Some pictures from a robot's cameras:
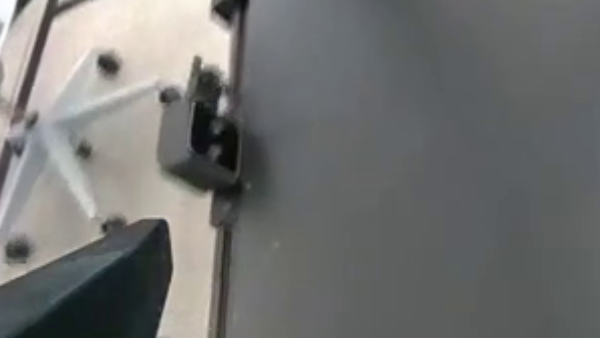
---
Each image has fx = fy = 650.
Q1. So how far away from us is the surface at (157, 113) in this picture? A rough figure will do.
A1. Somewhere near 194 cm.

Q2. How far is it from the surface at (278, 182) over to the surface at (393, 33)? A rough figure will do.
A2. approx 12 cm

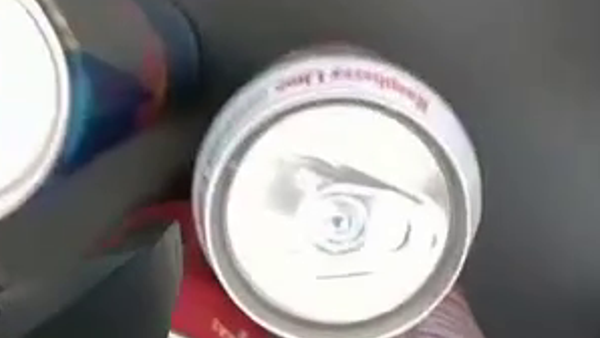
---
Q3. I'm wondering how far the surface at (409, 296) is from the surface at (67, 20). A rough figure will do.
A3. Somewhere around 9 cm.

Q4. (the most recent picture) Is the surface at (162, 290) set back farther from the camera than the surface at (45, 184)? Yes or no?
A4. no

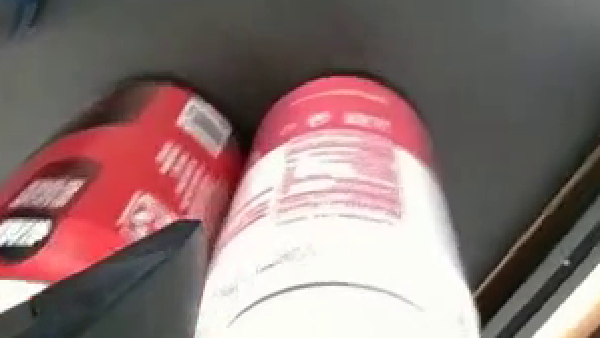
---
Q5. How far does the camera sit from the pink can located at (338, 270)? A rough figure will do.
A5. The depth is 13 cm.

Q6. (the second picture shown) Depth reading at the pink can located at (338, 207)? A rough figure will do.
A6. I'd estimate 14 cm.

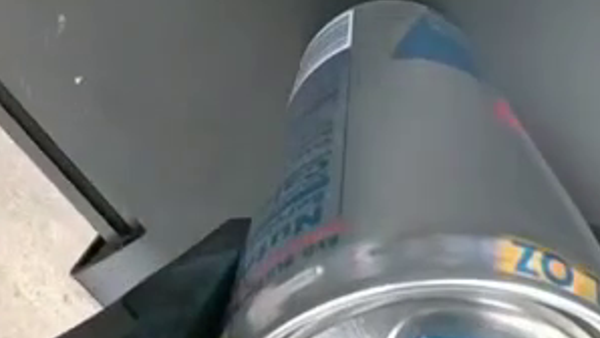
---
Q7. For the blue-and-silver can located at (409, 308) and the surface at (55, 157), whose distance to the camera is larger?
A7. It's the surface at (55, 157).

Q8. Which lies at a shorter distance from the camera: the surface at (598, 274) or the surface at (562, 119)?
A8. The surface at (598, 274), by the look of it.

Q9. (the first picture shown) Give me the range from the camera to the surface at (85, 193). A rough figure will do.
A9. It's roughly 181 cm from the lens.

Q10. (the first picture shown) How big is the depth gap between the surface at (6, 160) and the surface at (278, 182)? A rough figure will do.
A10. Roughly 197 cm.

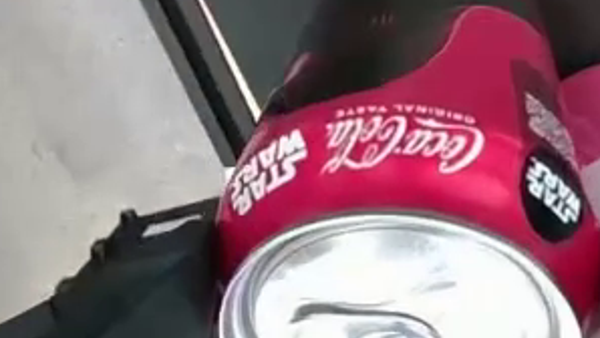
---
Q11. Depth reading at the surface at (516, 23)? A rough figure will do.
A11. Maybe 12 cm.

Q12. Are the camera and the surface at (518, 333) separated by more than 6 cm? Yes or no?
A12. yes

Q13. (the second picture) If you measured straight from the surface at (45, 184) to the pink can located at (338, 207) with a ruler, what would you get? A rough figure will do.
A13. Looks like 6 cm.

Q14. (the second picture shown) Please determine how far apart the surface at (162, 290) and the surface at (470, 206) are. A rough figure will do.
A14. 7 cm or so.

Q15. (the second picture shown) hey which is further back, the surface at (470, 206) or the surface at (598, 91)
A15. I think the surface at (598, 91).

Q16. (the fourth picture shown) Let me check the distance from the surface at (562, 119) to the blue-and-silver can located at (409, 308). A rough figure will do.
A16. Estimated: 16 cm.

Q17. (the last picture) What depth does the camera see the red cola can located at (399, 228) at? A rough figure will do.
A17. Depth: 8 cm.

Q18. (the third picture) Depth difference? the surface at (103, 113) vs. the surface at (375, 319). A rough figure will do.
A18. By about 7 cm.

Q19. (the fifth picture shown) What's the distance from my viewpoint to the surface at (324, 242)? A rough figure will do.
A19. Estimated at 9 cm.

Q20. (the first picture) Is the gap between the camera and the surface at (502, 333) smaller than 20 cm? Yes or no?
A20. no

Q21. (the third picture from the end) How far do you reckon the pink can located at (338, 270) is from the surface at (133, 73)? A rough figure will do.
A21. Best guess: 14 cm.

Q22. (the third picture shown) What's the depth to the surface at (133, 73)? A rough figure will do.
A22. Roughly 25 cm.

